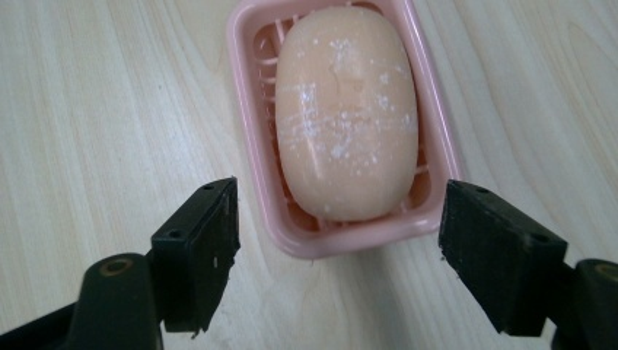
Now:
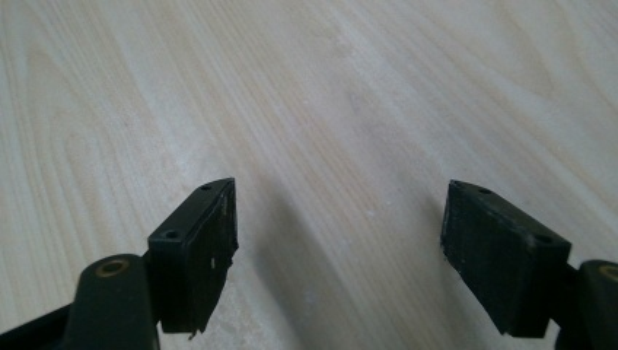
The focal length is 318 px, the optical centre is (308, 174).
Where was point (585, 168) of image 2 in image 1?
out of view
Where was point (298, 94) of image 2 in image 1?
out of view
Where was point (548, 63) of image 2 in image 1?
out of view
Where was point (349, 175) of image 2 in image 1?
out of view
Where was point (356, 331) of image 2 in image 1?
out of view
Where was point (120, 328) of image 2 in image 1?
on the gripper
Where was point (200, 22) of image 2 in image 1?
out of view
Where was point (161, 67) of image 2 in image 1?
out of view
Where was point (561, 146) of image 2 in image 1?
out of view
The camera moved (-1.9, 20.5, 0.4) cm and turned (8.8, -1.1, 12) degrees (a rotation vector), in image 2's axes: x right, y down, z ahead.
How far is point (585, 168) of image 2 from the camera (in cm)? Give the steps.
Same point in image 1: out of view, so can't triangulate
Estimated depth ≈ 10.9 cm
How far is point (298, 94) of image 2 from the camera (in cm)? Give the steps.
Same point in image 1: out of view, so can't triangulate
Estimated depth ≈ 12.8 cm
